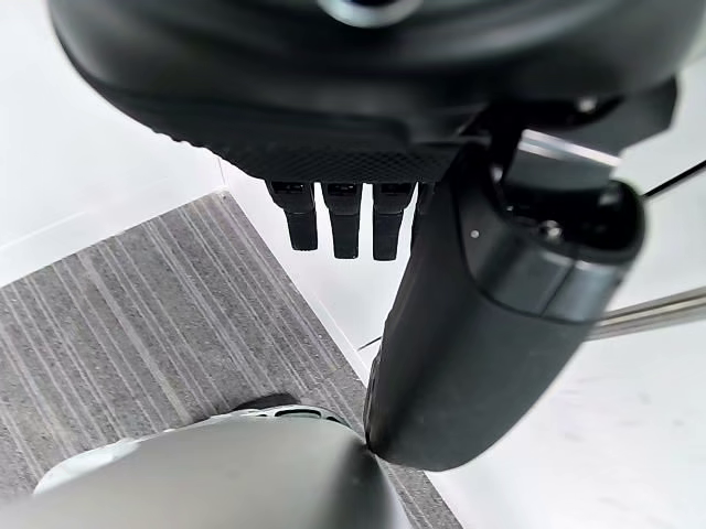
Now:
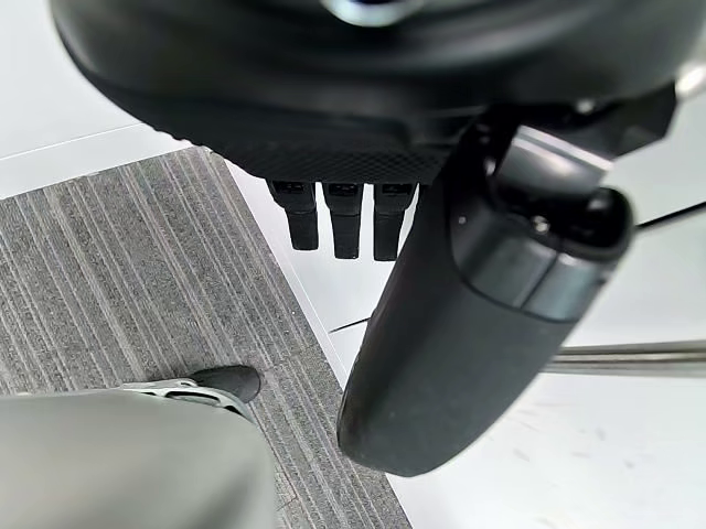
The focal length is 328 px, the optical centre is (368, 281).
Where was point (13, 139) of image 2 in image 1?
[48, 212]
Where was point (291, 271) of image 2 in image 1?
[314, 297]
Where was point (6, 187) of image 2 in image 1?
[43, 257]
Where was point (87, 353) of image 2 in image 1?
[134, 401]
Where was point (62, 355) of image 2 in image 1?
[111, 406]
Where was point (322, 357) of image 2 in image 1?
[354, 376]
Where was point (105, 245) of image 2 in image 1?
[138, 297]
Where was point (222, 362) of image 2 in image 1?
[259, 393]
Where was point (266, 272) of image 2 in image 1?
[289, 301]
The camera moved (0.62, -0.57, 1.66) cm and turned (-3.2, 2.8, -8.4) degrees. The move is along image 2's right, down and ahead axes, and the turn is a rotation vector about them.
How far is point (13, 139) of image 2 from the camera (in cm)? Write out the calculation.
In image 1: (48, 212)
Lens distortion: too large to triangulate
Estimated depth ≈ 40.4 cm
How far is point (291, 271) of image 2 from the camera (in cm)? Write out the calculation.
In image 1: (314, 297)
Lens distortion: small
With the camera's turn undone = (314, 297) rotated by (3.2, -2.8, 8.4) degrees = (297, 269)
Shift in x = 297 - 291 = 6 px, too small to triangulate
Estimated depth ≈ 59.5 cm
